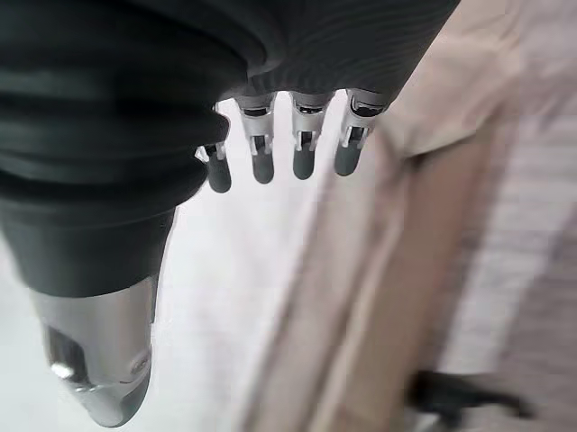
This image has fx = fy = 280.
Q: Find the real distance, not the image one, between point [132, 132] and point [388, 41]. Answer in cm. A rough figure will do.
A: 7 cm
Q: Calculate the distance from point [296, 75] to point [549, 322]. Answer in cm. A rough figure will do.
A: 70 cm
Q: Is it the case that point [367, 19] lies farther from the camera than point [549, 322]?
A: No
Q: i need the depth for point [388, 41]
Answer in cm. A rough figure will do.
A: 7 cm
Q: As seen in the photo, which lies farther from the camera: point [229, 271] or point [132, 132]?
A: Point [229, 271]
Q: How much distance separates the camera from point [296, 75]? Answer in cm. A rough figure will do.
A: 8 cm
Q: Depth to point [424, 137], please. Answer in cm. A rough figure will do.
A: 45 cm
